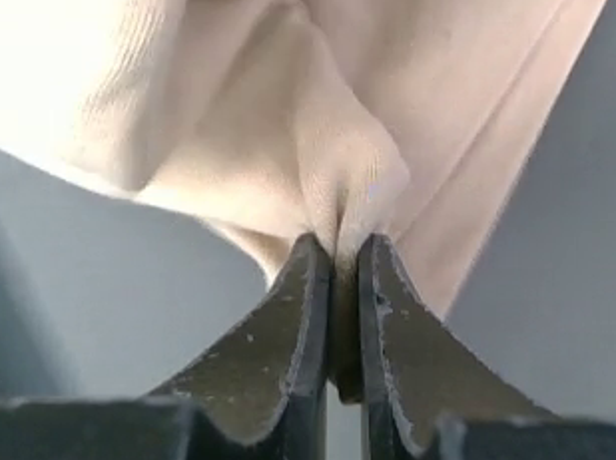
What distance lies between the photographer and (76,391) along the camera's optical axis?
0.230 m

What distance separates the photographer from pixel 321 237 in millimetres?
142

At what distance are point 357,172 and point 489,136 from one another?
0.065 meters

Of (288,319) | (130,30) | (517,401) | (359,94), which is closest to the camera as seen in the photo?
(517,401)

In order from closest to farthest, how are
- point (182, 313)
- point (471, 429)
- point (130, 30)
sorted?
point (471, 429) < point (130, 30) < point (182, 313)

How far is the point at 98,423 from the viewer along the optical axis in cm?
3.5

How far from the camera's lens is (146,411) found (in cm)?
3.6

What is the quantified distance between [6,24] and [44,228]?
78 mm

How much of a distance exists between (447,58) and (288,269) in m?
0.097

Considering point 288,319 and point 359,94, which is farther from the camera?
point 359,94

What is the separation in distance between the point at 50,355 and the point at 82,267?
0.026m

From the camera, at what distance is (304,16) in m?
0.186

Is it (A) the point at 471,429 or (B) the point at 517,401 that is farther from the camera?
(B) the point at 517,401

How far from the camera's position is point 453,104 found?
7.78 inches

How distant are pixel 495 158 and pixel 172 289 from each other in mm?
96

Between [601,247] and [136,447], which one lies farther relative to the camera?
[601,247]

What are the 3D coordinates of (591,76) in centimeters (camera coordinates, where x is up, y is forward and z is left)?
(4.2, 20.5, -7.7)

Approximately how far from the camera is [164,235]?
225mm

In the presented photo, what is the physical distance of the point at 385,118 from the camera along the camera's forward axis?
195mm

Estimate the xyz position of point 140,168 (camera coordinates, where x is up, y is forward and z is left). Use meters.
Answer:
(0.014, 0.172, 0.036)

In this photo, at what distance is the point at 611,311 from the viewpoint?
20.6 centimetres

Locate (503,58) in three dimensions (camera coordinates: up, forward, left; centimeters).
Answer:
(4.5, 19.9, -5.1)

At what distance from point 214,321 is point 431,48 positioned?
3.76 inches
